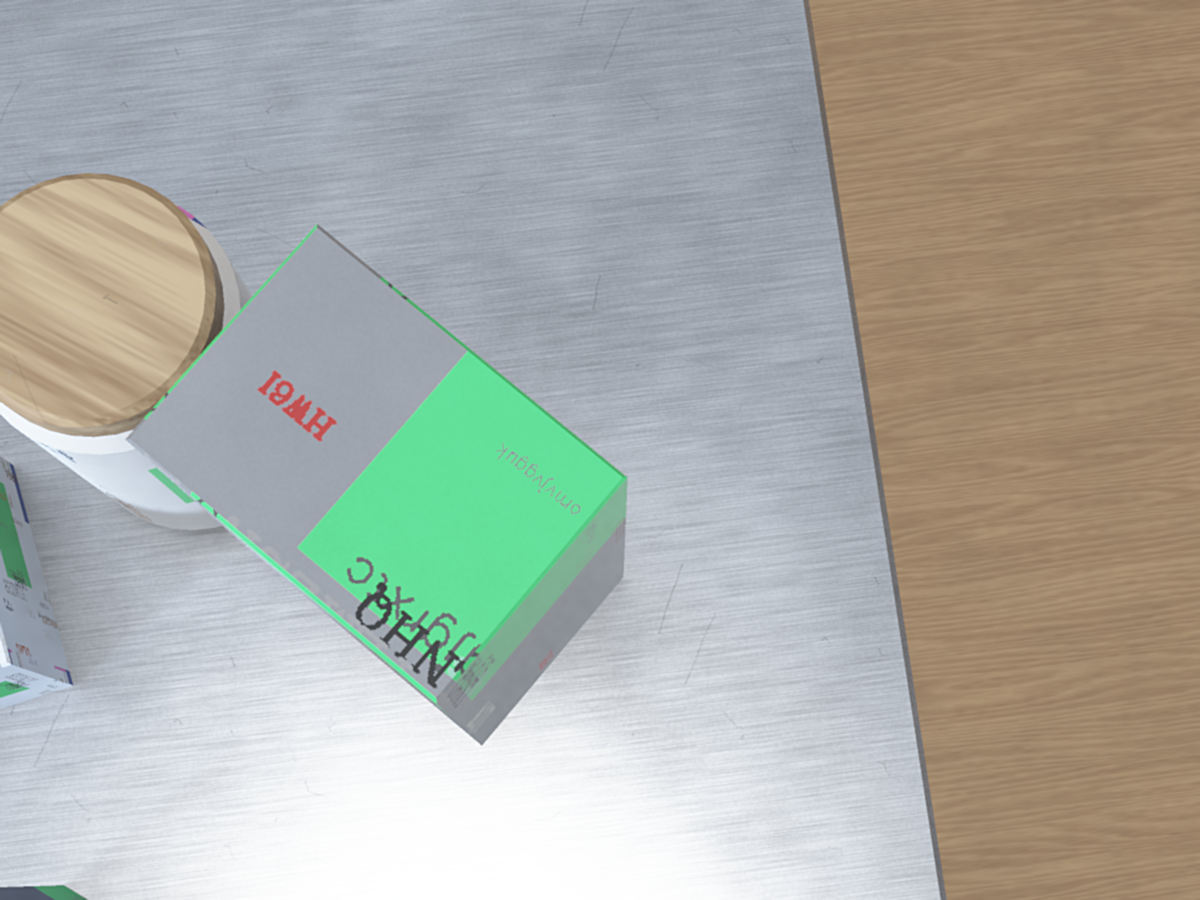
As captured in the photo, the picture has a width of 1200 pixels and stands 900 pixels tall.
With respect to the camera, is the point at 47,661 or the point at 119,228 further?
the point at 47,661

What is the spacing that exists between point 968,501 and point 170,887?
0.773 m

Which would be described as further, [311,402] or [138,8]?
[138,8]

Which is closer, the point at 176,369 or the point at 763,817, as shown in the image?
the point at 176,369

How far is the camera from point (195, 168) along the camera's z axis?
2.062 ft

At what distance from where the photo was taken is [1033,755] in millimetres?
1248

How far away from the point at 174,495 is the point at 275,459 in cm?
10.8

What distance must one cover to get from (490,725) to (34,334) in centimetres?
17.0

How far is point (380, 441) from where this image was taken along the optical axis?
0.451 metres

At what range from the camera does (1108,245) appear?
1.307m

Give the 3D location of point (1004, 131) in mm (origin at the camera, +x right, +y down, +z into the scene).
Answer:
(250, -197, 1322)

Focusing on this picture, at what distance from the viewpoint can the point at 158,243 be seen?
480mm

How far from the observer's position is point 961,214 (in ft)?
4.303

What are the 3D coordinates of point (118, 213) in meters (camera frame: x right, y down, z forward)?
(-0.109, -0.053, 0.482)

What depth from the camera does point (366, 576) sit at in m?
0.445

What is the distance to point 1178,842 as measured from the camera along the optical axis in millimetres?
1238

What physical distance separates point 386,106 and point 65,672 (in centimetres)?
18.8
